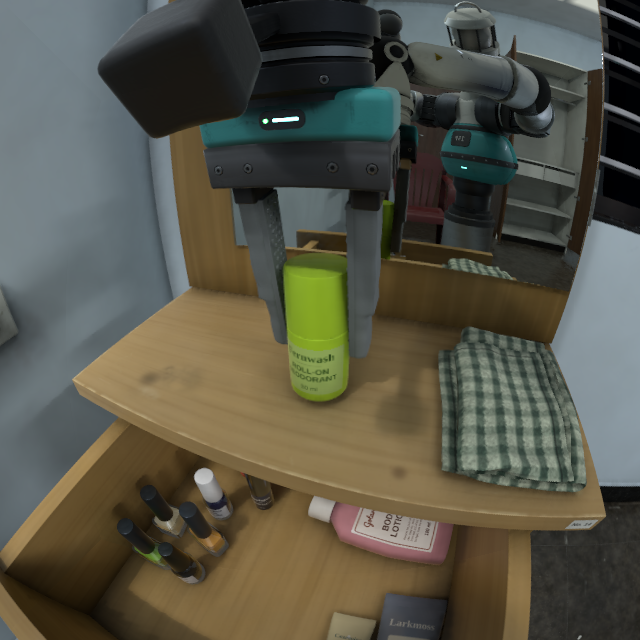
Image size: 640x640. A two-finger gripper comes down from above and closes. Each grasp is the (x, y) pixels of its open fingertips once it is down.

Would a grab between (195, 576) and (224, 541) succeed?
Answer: No

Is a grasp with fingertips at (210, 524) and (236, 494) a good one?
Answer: No

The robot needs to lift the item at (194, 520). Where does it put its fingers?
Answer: [[187, 542], [216, 512]]

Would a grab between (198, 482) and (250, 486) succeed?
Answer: No

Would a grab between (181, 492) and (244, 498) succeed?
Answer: Yes

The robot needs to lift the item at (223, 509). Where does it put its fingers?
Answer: [[187, 490], [238, 497]]

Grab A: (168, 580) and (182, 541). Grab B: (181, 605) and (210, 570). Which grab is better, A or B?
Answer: A

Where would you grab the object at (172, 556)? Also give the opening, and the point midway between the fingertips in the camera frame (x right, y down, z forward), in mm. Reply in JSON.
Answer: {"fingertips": [[167, 579], [196, 547]], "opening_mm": 41, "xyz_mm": [-115, 203, 199]}

